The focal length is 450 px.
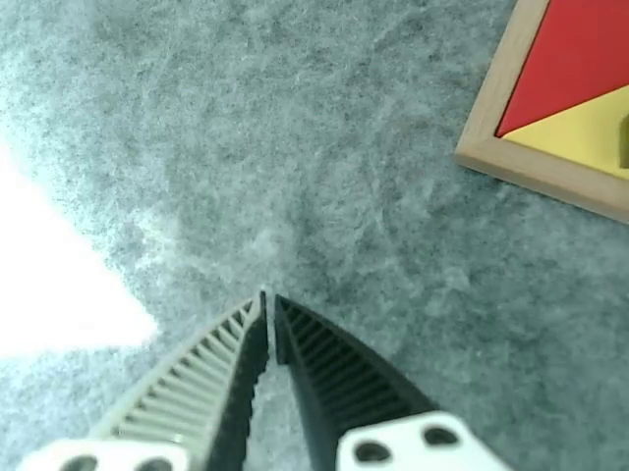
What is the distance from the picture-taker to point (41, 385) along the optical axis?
15.2 cm

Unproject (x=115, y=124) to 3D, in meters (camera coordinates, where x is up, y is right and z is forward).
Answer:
(0.042, -0.072, 0.171)

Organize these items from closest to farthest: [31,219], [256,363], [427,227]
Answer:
[256,363]
[427,227]
[31,219]

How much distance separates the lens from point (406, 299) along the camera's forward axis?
13.7cm

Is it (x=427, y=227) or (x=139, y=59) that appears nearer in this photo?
(x=427, y=227)

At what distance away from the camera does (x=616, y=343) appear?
0.413 feet

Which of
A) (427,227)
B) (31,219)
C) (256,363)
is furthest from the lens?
(31,219)

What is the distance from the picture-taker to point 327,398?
9.0cm

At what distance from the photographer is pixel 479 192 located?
13.6cm

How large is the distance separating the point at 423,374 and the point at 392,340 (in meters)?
0.013

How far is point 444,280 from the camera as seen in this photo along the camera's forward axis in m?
0.136

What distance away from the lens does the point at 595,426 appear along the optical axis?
12.5 centimetres

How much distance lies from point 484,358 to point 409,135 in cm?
7.2

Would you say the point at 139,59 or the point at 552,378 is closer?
the point at 552,378

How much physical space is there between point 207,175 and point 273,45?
0.173ft

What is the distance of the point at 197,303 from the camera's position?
14.9cm

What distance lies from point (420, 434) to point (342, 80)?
0.118 metres

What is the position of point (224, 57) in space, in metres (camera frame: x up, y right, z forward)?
(0.065, -0.029, 0.165)

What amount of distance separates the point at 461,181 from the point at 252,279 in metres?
0.074

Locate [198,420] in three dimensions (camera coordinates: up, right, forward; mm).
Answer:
(-36, -20, 85)

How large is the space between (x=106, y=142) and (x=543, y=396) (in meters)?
0.170

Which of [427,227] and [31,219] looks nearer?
[427,227]

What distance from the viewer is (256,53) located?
162 mm
